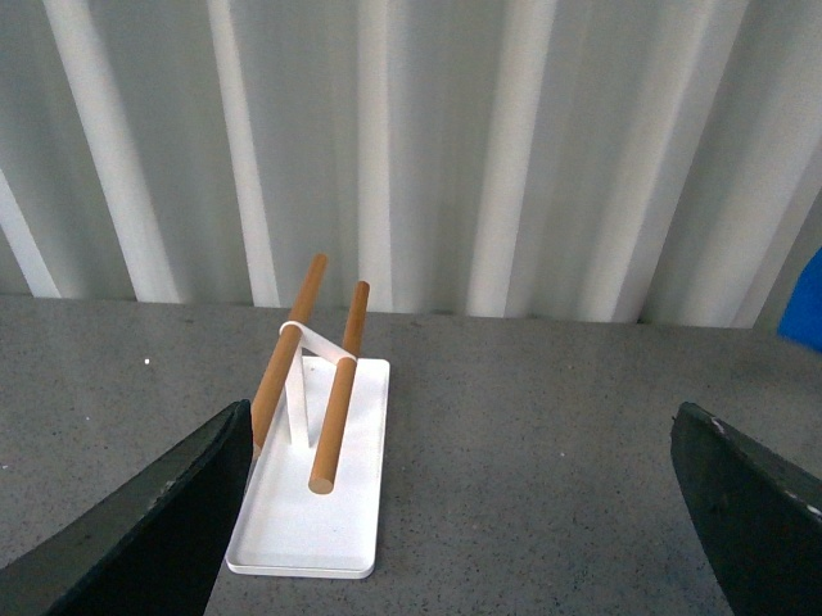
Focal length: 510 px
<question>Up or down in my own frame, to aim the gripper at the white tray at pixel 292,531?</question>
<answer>Down.</answer>
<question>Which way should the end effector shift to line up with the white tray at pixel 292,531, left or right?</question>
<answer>left</answer>
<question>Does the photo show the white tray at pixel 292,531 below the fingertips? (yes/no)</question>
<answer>Yes.</answer>
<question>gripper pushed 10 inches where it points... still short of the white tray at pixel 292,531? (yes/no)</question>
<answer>No.</answer>
